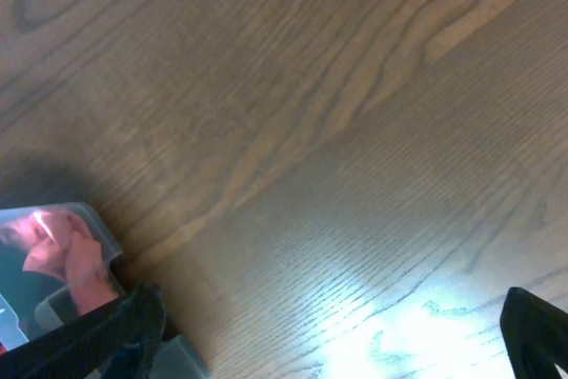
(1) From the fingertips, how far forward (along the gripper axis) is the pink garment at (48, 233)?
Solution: Approximately 17.0 cm.
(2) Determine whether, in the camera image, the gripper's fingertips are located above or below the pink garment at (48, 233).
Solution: The gripper's fingertips appear below the pink garment at (48, 233) in the camera image.
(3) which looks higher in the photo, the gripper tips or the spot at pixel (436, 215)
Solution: In the photo, the spot at pixel (436, 215) appears higher than the gripper tips.
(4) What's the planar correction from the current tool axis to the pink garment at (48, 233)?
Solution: Move the gripper 24.0 cm to the left and 8.2 cm down.
